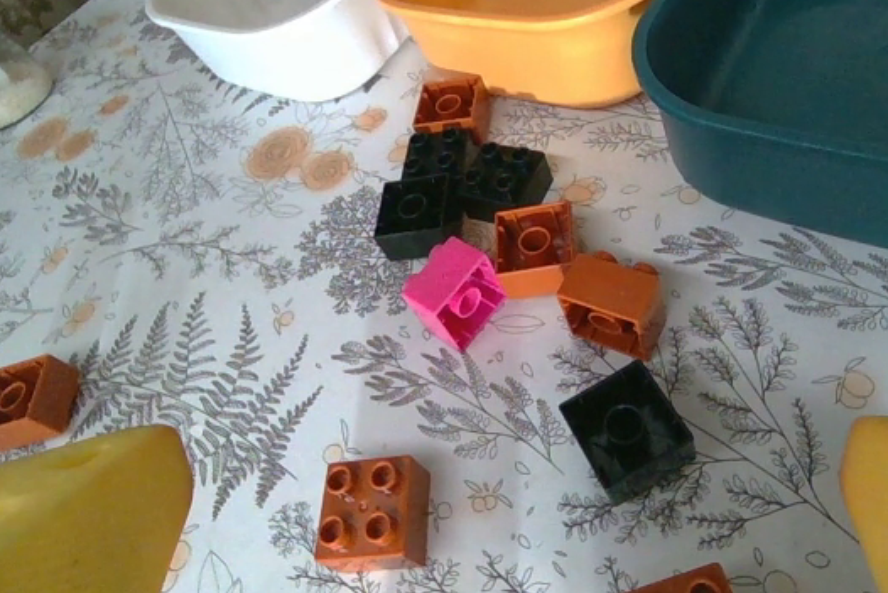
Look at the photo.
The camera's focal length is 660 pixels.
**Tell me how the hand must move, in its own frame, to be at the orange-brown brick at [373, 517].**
left by 43 mm, down by 108 mm, forward by 79 mm

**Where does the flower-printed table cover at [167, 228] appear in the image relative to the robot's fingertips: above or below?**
above

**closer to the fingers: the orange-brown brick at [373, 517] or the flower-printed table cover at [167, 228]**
the orange-brown brick

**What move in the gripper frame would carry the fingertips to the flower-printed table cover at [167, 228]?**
left by 188 mm, down by 94 mm, forward by 255 mm

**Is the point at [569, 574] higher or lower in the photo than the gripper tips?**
lower

